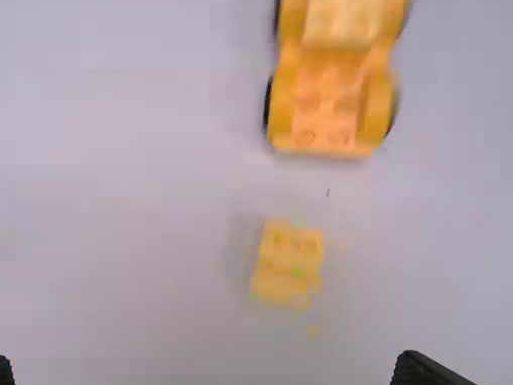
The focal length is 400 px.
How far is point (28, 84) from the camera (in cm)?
22.8
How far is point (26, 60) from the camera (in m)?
0.226
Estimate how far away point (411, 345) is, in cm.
21.1
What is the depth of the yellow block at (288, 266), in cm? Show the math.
Physical size ≈ 4.4 cm
Opposite edges: (281, 303), (297, 226)
Size in pixels = √((297 - 281)² + (303 - 226)²) = 79 px
Depth = focal length · physical size / size in pixels = 400 · 4.4 / 79 = 22.3 cm
